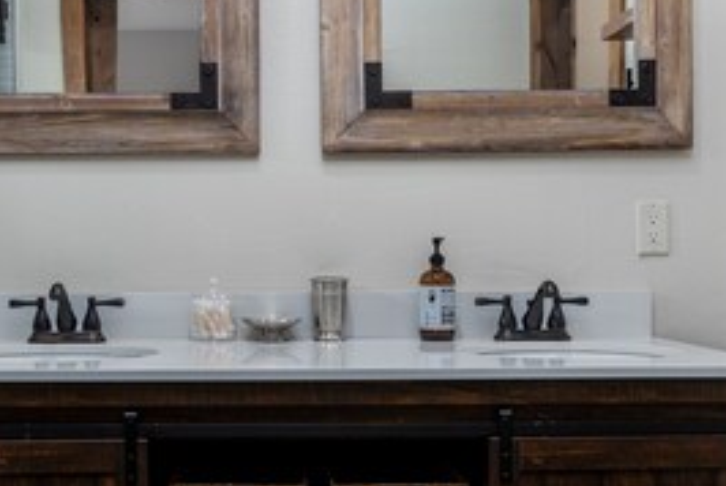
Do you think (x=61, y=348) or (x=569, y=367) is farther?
(x=61, y=348)

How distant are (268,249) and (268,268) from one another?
0.04 metres

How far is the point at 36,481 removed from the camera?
1.71m

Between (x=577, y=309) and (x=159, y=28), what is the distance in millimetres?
1084

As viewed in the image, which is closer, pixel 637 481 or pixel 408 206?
pixel 637 481

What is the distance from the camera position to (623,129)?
2.42 metres

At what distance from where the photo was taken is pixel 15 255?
7.57 feet

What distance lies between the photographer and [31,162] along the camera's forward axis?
90.8 inches

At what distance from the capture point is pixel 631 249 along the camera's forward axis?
244 centimetres

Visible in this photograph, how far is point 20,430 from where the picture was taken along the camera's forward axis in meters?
1.70

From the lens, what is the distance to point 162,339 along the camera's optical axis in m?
2.31

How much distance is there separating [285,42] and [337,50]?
115 mm

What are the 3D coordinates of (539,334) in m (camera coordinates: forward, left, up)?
(2.33, -0.37, -0.19)

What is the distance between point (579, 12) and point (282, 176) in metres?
0.73

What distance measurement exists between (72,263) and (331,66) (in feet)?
2.30

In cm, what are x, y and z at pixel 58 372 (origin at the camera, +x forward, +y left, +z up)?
(170, 48, -21)

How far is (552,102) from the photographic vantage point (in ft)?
7.83

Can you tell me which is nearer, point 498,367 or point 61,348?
point 498,367

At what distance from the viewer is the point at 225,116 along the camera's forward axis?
2.34 m

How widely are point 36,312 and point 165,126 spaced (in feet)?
1.57

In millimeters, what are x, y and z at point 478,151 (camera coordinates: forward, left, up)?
(2389, -246, 196)
